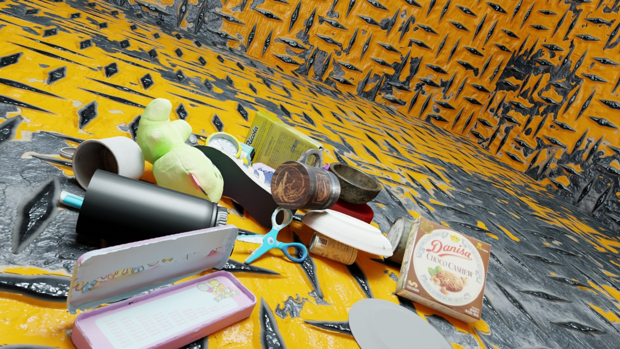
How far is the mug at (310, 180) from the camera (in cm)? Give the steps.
Opposite edges: (270, 182), (339, 182)
True span parallel to the image plane: about 12.0 cm
Apparent span = 339 - 270 = 69 px
Focal length: about 440 px
Depth = focal length * true span / apparent span = 440 * 12.0 / 69 = 76.5 cm
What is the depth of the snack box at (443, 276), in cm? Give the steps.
Opposite edges: (404, 253), (484, 286)
True span parallel to the image plane: about 15.5 cm
Apparent span = sqrt((484 - 404)^2 + (286 - 253)^2) = 87 px
Depth = focal length * true span / apparent span = 440 * 15.5 / 87 = 78.4 cm
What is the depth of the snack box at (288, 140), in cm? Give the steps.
Opposite edges: (256, 112), (322, 146)
True span parallel to the image plane: about 17.3 cm
Apparent span = sqrt((322 - 256)^2 + (146 - 112)^2) = 74 px
Depth = focal length * true span / apparent span = 440 * 17.3 / 74 = 102.9 cm
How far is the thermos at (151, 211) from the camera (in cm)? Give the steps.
Opposite edges: (88, 185), (225, 223)
True span parallel to the image plane: about 19.5 cm
Apparent span = sqrt((225 - 88)^2 + (223 - 185)^2) = 142 px
Depth = focal length * true span / apparent span = 440 * 19.5 / 142 = 60.4 cm
